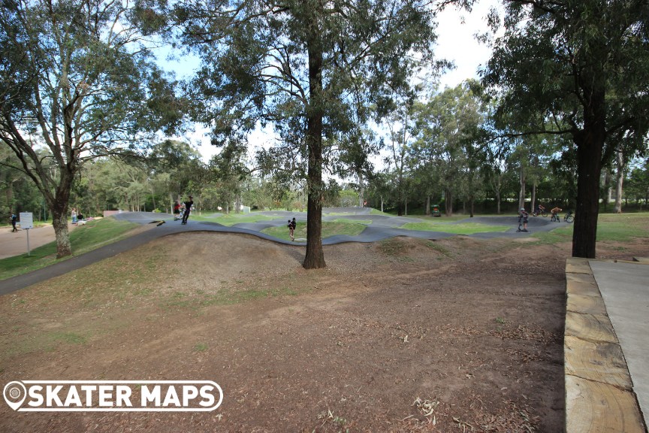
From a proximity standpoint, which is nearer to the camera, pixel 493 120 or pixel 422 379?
pixel 422 379

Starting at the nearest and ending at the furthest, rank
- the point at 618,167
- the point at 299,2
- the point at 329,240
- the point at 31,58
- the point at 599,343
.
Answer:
the point at 599,343
the point at 299,2
the point at 31,58
the point at 329,240
the point at 618,167

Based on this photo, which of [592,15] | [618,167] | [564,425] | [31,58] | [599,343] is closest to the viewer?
[564,425]

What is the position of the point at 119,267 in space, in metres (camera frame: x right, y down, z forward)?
(-6.11, 1.51, 8.94)

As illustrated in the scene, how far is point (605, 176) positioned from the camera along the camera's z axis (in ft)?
111

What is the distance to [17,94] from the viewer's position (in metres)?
8.90

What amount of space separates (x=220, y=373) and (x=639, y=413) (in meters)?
3.76

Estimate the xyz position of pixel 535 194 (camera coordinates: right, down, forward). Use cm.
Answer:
(2559, -269, 3634)

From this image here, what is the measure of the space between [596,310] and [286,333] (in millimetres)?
4058

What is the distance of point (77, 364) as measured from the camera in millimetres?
4199

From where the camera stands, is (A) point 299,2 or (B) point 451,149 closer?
(A) point 299,2

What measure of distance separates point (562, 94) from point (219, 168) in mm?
8913

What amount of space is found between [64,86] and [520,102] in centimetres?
1458

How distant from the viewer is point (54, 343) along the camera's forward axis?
4.95 meters

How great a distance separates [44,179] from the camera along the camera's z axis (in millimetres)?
11969

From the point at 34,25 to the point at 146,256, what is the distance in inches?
308

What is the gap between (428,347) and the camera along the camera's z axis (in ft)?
12.4

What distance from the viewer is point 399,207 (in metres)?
43.4

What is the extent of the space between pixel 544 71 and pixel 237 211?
4402 cm

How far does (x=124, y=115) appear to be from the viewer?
1111 centimetres

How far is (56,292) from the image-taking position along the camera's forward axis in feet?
24.9

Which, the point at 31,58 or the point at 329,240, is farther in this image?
the point at 329,240

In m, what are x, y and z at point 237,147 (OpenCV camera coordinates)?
(-2.56, -2.03, 8.84)
